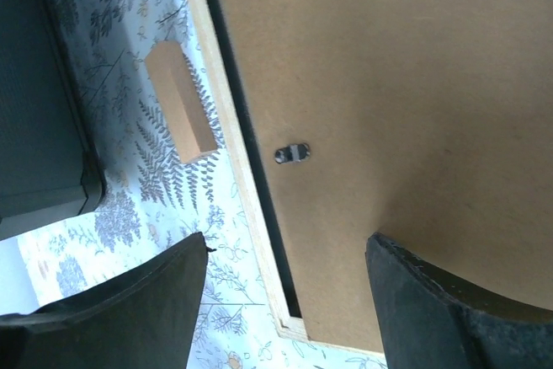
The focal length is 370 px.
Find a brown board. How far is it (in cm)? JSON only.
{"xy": [456, 94], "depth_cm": 11.6}
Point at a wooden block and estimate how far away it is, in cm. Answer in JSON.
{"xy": [167, 66], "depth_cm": 22.7}
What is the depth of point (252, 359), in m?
0.27
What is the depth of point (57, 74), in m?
0.30
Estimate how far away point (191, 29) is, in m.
0.22
